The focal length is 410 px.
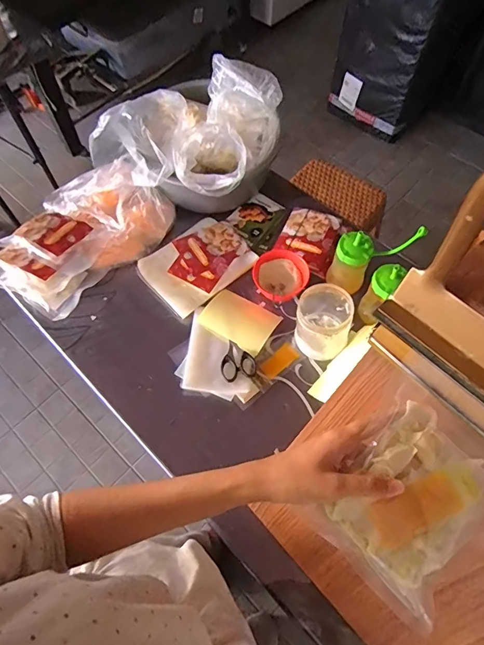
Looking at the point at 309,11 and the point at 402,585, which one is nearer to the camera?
the point at 402,585

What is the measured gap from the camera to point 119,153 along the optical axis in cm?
78.2

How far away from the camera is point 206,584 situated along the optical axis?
0.455 metres

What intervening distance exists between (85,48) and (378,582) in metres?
2.423

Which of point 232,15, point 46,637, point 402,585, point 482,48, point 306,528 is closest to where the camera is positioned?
point 46,637

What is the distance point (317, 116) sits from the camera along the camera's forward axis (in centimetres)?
206.2

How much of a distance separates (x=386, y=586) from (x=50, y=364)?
4.659 feet

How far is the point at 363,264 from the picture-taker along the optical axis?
0.689 meters

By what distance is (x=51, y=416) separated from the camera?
1.427 metres

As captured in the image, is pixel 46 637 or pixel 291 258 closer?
pixel 46 637

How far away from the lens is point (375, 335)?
40.3 cm

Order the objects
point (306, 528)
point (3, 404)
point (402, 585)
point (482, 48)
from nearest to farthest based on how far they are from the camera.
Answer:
point (402, 585)
point (306, 528)
point (3, 404)
point (482, 48)

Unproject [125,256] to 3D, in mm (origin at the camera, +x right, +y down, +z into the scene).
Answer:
(-232, -132, 817)

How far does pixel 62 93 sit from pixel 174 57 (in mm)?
608

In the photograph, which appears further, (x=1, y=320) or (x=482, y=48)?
(x=482, y=48)

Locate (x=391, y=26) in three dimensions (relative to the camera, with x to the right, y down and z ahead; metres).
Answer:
(0.596, -1.181, 1.640)

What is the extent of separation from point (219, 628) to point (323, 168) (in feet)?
4.015

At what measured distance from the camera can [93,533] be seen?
35.4 cm

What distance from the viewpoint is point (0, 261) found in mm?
748

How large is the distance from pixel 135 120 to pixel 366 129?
1.750 m

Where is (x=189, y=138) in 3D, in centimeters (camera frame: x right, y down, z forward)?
(-9.4, -32.9, 73.6)

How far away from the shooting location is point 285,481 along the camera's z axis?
334 millimetres

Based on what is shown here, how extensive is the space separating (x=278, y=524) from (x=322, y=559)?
71 mm
